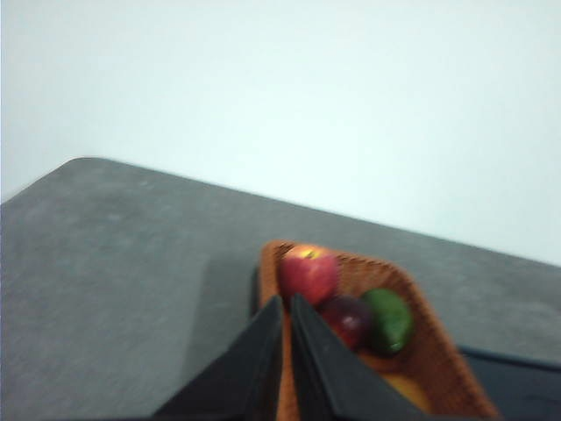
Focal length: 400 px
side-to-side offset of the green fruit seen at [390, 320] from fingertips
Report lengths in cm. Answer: Right 10.6 centimeters
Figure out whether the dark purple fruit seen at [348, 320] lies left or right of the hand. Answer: Right
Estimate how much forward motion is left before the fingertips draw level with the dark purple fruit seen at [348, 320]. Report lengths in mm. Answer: 216 millimeters
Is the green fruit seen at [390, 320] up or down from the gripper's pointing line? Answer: Down
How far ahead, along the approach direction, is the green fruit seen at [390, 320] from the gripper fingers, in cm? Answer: 24.2 centimeters
